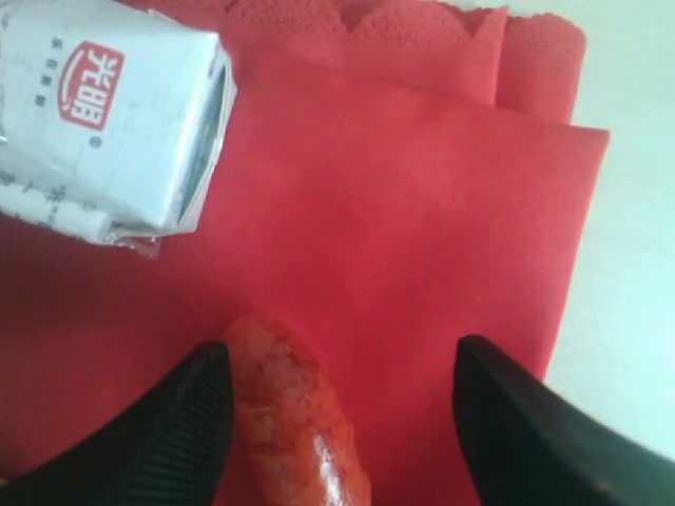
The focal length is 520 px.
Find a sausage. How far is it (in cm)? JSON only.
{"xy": [296, 434], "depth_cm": 13.0}
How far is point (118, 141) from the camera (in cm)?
10.6
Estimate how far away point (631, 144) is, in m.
0.165
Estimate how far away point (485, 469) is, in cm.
10.1
